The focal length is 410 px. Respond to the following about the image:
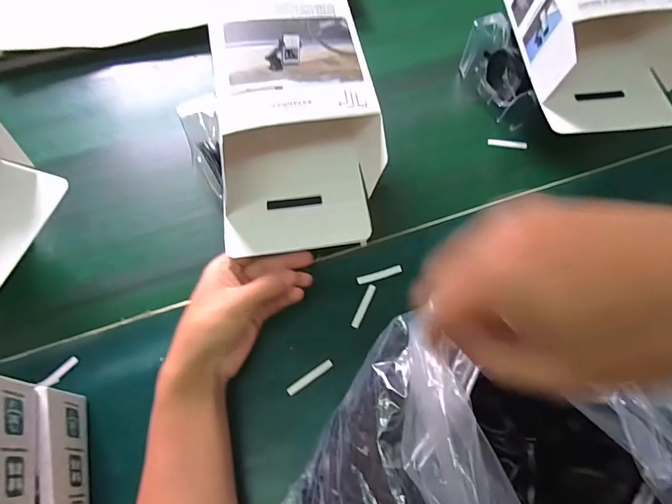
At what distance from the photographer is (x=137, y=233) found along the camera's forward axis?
0.463 metres

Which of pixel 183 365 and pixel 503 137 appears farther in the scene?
pixel 503 137

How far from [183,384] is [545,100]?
1.438ft

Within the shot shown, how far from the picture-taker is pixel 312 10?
0.381 metres

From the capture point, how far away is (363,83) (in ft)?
1.147

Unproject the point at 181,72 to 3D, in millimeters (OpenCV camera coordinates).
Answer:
(-202, -235, 537)

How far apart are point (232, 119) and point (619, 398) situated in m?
0.350

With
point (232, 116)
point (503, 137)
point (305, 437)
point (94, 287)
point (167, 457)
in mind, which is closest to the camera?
point (167, 457)

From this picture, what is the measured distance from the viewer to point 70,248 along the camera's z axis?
432 mm

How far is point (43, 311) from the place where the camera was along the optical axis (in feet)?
1.304

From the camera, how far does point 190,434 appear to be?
292 mm

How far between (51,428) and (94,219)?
24.2cm

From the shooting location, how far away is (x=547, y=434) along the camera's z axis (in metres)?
0.316

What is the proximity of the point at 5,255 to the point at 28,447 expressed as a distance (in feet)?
0.642

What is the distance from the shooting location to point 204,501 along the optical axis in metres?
0.283

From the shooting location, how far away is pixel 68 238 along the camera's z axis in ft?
1.430

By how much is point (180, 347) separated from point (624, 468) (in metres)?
0.331

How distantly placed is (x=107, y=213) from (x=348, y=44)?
1.058 ft

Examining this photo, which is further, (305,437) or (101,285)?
(101,285)

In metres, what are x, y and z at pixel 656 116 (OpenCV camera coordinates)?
(0.337, -0.143, 0.427)

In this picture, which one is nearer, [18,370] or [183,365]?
[183,365]

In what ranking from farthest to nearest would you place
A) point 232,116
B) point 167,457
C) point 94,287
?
point 94,287 → point 232,116 → point 167,457

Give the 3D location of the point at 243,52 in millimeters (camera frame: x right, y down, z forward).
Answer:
(-80, -173, 354)
